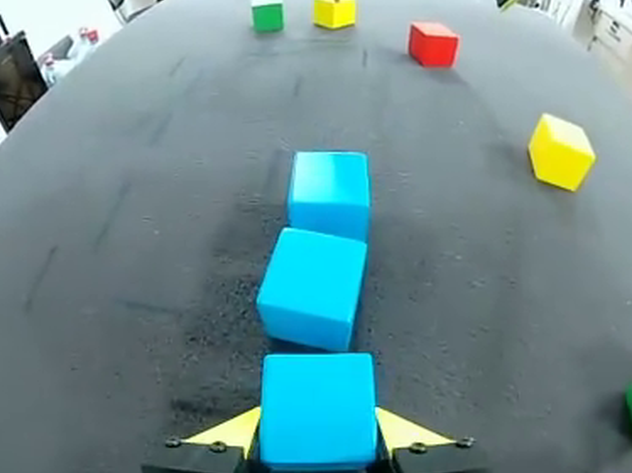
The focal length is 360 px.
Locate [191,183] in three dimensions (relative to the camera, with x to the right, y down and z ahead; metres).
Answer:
(-0.066, -0.029, 0.181)

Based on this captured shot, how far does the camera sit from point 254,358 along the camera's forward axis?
124 millimetres

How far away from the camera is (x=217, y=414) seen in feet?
0.36

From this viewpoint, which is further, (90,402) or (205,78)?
(205,78)

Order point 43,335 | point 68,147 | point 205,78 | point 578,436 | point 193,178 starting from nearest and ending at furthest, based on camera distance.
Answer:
1. point 578,436
2. point 43,335
3. point 193,178
4. point 68,147
5. point 205,78

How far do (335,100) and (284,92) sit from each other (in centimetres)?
3.7

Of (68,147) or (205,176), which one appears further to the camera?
(68,147)

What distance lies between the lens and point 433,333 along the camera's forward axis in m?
0.13

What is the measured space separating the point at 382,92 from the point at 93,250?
0.21 metres

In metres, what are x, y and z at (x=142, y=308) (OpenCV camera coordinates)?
(-0.074, 0.029, 0.137)

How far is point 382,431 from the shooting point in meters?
0.08

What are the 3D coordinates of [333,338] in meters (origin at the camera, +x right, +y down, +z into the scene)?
(0.006, 0.033, 0.113)

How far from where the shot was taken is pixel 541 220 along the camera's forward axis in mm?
163

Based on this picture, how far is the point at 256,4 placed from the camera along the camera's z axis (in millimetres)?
298

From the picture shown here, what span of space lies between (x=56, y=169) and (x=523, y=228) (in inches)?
11.60

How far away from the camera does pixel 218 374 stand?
0.394 feet

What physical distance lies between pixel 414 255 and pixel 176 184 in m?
0.13

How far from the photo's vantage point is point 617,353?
11.6cm

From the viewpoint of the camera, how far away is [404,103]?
0.735 feet

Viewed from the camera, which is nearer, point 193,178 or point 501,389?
point 501,389

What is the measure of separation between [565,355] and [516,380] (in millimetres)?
30

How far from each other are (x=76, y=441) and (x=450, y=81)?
1.052 ft

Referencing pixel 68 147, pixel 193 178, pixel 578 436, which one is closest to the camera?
pixel 578 436
